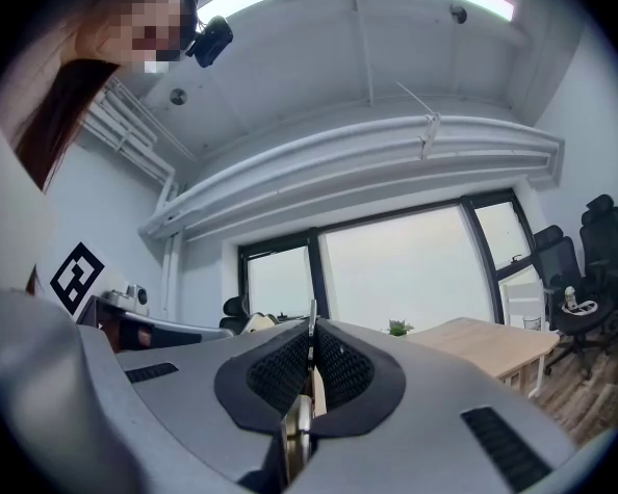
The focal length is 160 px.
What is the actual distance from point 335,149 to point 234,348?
1.150 metres

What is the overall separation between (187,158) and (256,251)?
1875mm

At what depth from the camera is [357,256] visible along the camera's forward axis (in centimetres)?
149.0

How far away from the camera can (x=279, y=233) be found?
1627mm

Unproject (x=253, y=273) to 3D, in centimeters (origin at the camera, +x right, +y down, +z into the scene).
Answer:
(-63.1, 29.6, 171.9)

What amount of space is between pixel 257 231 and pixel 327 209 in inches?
27.76

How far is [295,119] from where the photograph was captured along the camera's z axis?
5.441 feet

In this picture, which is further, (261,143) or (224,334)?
(261,143)

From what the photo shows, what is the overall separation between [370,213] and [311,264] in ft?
2.514

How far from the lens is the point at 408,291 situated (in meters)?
1.264

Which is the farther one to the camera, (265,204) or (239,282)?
(239,282)

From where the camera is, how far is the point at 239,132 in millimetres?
1794

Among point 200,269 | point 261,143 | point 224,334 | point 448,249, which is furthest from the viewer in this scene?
point 261,143

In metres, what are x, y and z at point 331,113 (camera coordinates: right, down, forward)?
(0.266, -1.634, 1.559)

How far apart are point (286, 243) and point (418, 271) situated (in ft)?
4.413

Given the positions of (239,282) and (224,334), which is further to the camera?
(239,282)

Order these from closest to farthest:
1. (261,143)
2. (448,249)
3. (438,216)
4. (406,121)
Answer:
(406,121)
(448,249)
(438,216)
(261,143)

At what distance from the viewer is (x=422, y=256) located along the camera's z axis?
1.294 meters

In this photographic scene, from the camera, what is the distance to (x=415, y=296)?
1232 mm

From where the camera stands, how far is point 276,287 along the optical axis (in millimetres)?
1604

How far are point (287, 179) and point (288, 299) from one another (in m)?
1.119

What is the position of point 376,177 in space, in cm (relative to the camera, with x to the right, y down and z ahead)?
(60.1, -62.5, 126.8)

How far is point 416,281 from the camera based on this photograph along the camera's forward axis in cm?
126.2
